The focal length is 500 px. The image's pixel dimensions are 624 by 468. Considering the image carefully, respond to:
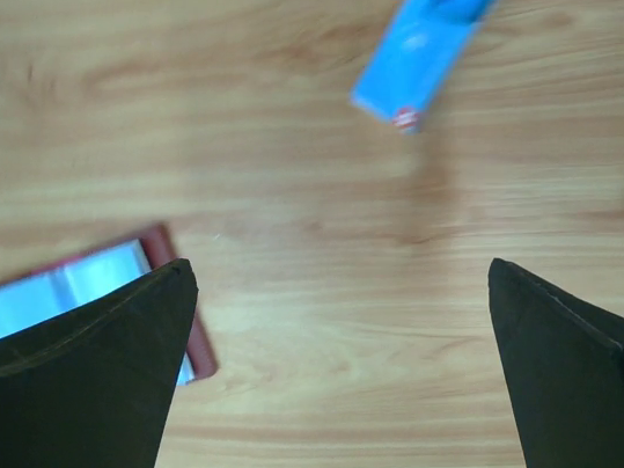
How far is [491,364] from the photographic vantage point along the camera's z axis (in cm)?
29.7

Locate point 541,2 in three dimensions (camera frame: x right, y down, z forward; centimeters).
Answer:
(12.8, -12.9, 26.4)

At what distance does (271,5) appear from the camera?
0.962 feet

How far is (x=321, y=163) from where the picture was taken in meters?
0.300

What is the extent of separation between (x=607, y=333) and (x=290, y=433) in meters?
0.275

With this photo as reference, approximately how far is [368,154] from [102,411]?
0.225 meters

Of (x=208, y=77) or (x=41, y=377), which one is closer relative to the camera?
(x=41, y=377)

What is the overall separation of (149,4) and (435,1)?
0.176 meters

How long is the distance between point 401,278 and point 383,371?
0.060 m

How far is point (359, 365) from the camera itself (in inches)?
12.34

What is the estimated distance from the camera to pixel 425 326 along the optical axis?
0.990 feet

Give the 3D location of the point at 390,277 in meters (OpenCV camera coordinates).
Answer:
(0.049, 0.026, 0.302)

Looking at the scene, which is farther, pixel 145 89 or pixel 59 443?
pixel 145 89

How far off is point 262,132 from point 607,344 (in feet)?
0.823

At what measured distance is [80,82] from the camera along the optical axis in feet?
1.059

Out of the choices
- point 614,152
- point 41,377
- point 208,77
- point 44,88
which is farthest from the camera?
point 44,88

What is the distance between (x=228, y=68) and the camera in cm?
30.3

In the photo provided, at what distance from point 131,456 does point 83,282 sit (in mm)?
248

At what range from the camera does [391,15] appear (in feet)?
0.920

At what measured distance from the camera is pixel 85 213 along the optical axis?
0.335 meters

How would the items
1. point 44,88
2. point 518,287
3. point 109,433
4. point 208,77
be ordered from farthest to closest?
point 44,88 > point 208,77 > point 518,287 > point 109,433

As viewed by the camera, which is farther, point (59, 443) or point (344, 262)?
point (344, 262)

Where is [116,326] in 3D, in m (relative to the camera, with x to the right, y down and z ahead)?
(-0.039, 0.018, 0.102)
